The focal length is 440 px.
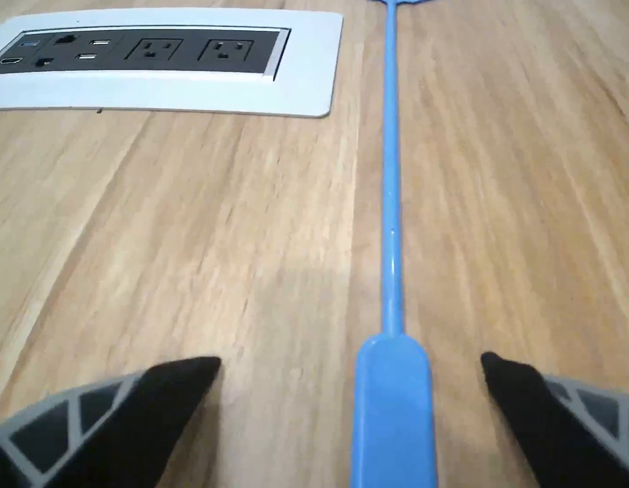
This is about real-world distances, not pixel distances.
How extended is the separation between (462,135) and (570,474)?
0.516 ft

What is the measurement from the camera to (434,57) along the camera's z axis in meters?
0.242

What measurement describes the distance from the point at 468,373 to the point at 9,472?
0.112 metres

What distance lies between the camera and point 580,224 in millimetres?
159

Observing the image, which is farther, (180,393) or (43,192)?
(43,192)

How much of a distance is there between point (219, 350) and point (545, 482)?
92 mm

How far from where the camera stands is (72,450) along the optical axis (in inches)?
2.59

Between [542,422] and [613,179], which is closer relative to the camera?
[542,422]

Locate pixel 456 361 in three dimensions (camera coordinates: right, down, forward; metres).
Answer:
(0.042, 0.035, 0.125)

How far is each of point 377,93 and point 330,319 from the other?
0.132 metres

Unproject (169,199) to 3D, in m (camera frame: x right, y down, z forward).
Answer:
(-0.057, -0.017, 0.170)

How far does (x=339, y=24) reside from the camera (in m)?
0.268

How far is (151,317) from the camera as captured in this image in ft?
0.450

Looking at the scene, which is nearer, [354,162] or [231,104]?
[354,162]

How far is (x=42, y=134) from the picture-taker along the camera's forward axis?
200 millimetres

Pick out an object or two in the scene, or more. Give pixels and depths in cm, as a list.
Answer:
- blue fly swatter [391, 466]: 10.1 cm

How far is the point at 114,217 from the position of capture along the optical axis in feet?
0.541

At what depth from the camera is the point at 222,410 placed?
11.8 cm
